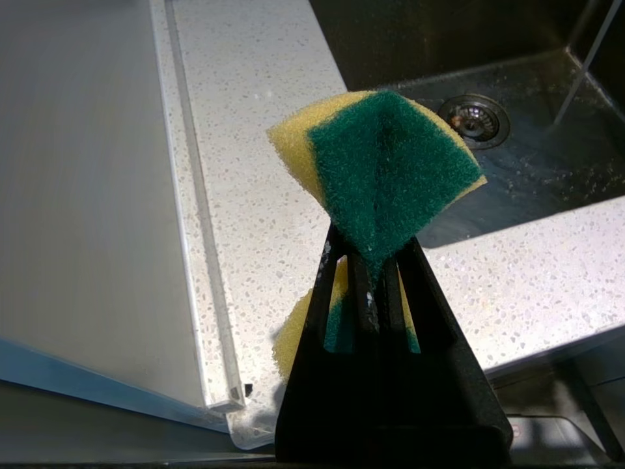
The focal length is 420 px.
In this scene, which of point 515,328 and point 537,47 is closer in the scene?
point 515,328

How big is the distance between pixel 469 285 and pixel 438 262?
0.029 m

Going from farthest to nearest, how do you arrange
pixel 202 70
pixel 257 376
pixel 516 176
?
pixel 516 176, pixel 202 70, pixel 257 376

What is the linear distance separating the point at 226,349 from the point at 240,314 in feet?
0.097

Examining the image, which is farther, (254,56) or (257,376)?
(254,56)

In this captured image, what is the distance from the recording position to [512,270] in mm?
323

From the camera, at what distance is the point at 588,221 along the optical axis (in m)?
0.338

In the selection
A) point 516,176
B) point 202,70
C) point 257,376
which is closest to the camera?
point 257,376

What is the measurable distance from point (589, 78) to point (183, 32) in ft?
2.208

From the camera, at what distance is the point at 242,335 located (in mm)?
315

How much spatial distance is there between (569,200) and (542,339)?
15.77 inches

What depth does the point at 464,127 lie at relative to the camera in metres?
0.686

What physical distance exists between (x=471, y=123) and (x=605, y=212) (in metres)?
0.390

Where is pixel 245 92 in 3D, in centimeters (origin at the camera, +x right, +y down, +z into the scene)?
(-6.9, -14.5, 44.1)

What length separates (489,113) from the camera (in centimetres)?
70.1

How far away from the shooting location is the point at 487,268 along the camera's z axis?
1.069ft

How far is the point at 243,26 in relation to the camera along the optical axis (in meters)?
0.494

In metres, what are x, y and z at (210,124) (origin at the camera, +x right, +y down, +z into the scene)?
(-0.099, -0.107, 0.420)

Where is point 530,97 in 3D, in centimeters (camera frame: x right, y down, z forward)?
(37.3, -23.5, 71.5)

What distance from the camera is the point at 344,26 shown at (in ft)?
2.044

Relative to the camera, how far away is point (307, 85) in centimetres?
44.2

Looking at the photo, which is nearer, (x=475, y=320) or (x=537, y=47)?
(x=475, y=320)
